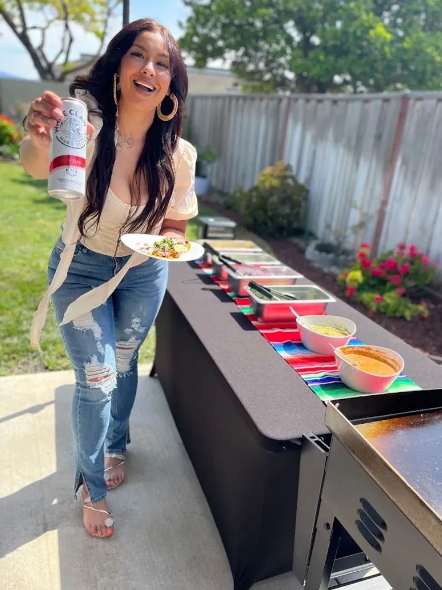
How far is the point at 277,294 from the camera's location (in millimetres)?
2086

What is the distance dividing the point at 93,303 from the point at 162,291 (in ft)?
1.16

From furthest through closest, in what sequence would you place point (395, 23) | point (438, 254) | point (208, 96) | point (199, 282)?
point (395, 23) → point (208, 96) → point (438, 254) → point (199, 282)

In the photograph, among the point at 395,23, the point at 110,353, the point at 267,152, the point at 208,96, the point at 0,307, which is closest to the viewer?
the point at 110,353

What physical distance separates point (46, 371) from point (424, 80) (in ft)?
38.0

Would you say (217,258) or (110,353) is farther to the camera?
(217,258)

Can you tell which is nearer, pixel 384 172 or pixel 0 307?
pixel 0 307

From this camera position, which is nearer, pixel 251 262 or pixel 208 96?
pixel 251 262

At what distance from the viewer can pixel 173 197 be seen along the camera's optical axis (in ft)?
6.02

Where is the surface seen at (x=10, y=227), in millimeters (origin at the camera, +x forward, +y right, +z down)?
(5863, -2640, -852)

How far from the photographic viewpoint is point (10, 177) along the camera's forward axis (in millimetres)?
9219

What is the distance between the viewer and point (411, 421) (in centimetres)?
122

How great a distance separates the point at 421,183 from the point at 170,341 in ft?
10.8

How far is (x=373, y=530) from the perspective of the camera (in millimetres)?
1061

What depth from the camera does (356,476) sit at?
3.59 feet

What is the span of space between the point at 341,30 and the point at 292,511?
36.7 feet

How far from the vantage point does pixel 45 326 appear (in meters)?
3.54

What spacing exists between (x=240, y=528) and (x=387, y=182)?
421 cm

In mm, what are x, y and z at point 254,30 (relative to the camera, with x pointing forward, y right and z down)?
(11734, 836, -6651)

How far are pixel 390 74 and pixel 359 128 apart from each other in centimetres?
692

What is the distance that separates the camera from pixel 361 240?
17.6ft

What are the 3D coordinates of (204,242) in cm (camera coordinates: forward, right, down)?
(276, -10, -31)

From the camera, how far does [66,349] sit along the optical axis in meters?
1.70
